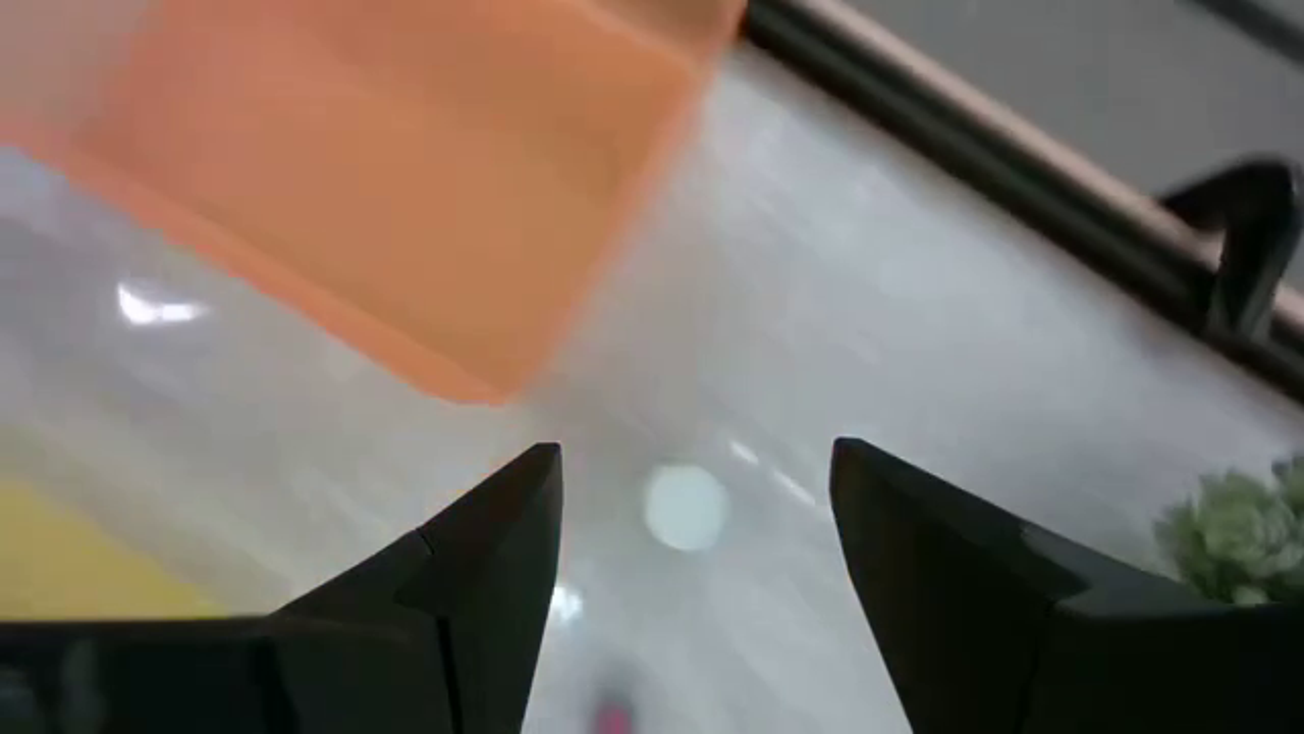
At which pixel can you see a white bottle cap, and how far away, in meters? Format: JSON
=> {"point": [687, 506], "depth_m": 0.271}
